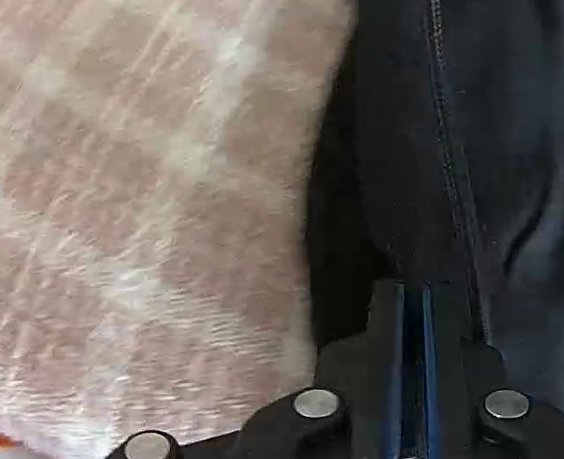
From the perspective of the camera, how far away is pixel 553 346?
0.176 metres

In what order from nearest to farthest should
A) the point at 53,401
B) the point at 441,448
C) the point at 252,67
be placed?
the point at 441,448 < the point at 53,401 < the point at 252,67

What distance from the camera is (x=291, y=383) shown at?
146 mm

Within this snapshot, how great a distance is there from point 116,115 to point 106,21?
0.109 feet

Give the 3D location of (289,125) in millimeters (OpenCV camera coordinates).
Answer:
(2, -32, 170)

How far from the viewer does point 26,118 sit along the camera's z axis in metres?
0.140

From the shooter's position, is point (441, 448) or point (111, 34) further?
point (111, 34)

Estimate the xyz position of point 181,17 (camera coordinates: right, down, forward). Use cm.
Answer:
(-3.5, -6.8, 16.8)

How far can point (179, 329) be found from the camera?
0.141 metres

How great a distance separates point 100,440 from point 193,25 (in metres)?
0.127

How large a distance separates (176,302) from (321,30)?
109 mm

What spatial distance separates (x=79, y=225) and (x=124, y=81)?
1.79 inches

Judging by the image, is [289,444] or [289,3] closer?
[289,444]

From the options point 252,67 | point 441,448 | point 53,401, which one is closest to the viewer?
point 441,448

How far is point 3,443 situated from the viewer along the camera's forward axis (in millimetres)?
116

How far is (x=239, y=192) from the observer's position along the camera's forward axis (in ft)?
0.518

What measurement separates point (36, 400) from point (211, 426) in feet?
0.150

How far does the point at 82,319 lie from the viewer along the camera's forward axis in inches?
5.21

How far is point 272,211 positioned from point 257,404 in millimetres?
55

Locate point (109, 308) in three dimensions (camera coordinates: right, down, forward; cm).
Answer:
(-4.5, 2.1, 13.6)

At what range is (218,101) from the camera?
0.164 m

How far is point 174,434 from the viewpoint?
5.21 inches

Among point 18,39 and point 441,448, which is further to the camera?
point 18,39
